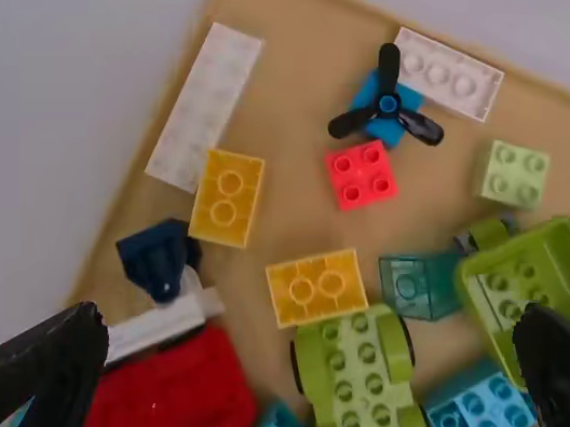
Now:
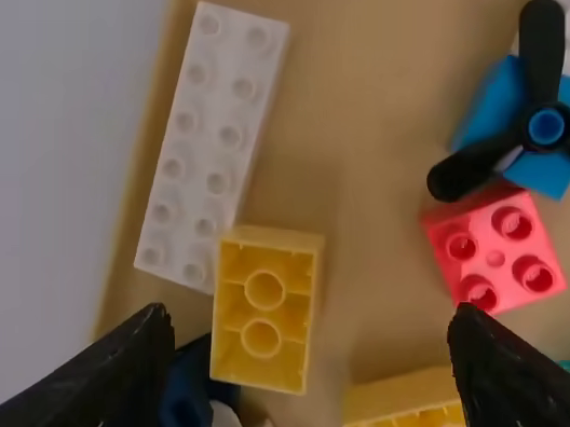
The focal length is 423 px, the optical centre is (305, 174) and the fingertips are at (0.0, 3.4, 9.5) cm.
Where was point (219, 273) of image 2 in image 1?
[204, 171]
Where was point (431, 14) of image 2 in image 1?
[340, 48]
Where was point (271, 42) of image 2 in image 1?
[253, 49]
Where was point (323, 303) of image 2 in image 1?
[262, 208]
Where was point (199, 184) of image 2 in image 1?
[197, 121]
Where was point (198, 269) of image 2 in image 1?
[187, 173]
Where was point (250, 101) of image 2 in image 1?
[236, 78]
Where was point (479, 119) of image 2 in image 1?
[358, 98]
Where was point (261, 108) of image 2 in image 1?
[242, 82]
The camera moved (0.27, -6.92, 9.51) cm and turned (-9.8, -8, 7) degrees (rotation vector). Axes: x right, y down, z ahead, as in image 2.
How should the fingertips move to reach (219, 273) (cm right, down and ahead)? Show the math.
Match in image 1: (204, 171)
Lens distortion: small
With the camera's turn undone = (204, 171) rotated by (9.8, 8, -7) degrees = (260, 108)
Shift in y = 108 − 273 = -165 px
Pixels from centre = 108 − 174 = -66 px
Depth = (focal length × move down − pixels from centre × move ahead) ÷ shift = (423 × (-6.92) − (-66) × 9.51) ÷ (-165) = (-2927.16 − (-627.66)) ÷ (-165) = -2299.5 ÷ (-165) = 13.9 cm
Right of the camera = (x − centre x) × depth ÷ focal length = (219 − 305) × 13.9 ÷ 423 = -2.8 cm
Down from the camera = (y − centre y) × depth ÷ focal length = (273 − 174) × 13.9 ÷ 423 = 3.3 cm
Offset = (right, down, depth) − fingertips = (-2.8, 3.3, 13.9) − (0.0, 3.4, 9.5) = (-2.8, -0.1, 4.4) cm
Between the fingers? no
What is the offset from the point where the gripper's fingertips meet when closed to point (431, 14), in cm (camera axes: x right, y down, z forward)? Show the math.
Match in image 1: (340, 48)
Lens distortion: small
With the camera's turn undone = (340, 48) rotated by (9.8, 8, -7) degrees = (383, -47)
Shift in y = -47 − 14 = -61 px
Pixels from centre = -47 − 174 = -221 px
Depth = (focal length × move down − pixels from centre × move ahead) ÷ shift = (423 × (-6.92) − (-221) × 9.51) ÷ (-61) = (-2927.16 − (-2101.71)) ÷ (-61) = -825.45 ÷ (-61) = 13.5 cm
Right of the camera = (x − centre x) × depth ÷ focal length = (431 − 305) × 13.5 ÷ 423 = 4.0 cm
Down from the camera = (y − centre y) × depth ÷ focal length = (14 − 174) × 13.5 ÷ 423 = -5.1 cm
Offset = (right, down, depth) − fingertips = (4.0, -5.1, 13.5) − (0.0, 3.4, 9.5) = (4.0, -8.5, 4.0) cm
Between the fingers? no
